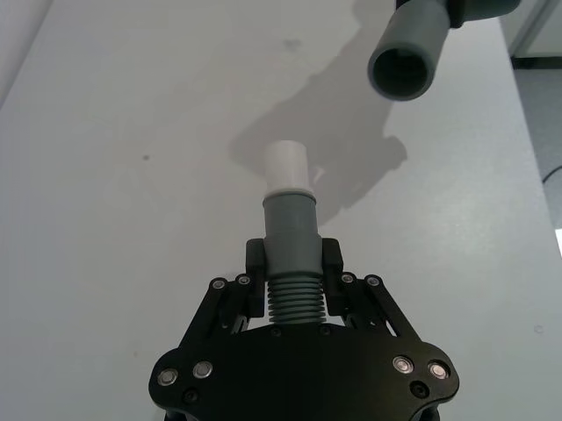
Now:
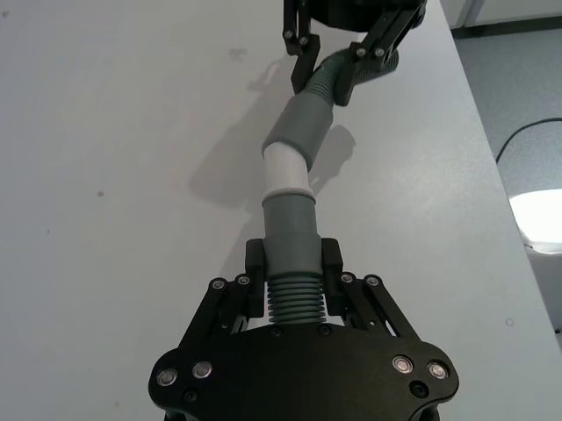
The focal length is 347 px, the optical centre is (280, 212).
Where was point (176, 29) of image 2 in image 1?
[239, 15]
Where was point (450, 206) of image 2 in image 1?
[490, 219]
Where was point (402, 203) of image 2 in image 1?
[440, 208]
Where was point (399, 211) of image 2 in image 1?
[436, 215]
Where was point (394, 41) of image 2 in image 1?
moved
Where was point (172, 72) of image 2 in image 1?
[229, 53]
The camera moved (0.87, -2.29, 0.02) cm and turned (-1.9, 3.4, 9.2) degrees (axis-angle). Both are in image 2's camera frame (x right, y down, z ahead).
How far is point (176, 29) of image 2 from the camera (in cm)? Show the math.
Match in image 1: (239, 15)
Lens distortion: small
With the camera's turn undone = (239, 15) rotated by (1.9, -3.4, -9.2) degrees = (184, 8)
Shift in y = 8 − 29 = -21 px
Pixels from centre = 8 − 212 = -204 px
Depth = (focal length × move down − pixels from centre × move ahead) ÷ shift = (347 × (-2.29) − (-204) × 0.02) ÷ (-21) = (-794.63 − (-4.08)) ÷ (-21) = -790.55 ÷ (-21) = 37.6 cm
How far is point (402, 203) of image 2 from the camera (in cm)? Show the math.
Match in image 1: (440, 208)
Lens distortion: small
With the camera's turn undone = (440, 208) rotated by (1.9, -3.4, -9.2) degrees = (413, 173)
Shift in y = 173 − 203 = -30 px
Pixels from centre = 173 − 212 = -39 px
Depth = (focal length × move down − pixels from centre × move ahead) ÷ shift = (347 × (-2.29) − (-39) × 0.02) ÷ (-30) = (-794.63 − (-0.78)) ÷ (-30) = -793.85 ÷ (-30) = 26.5 cm
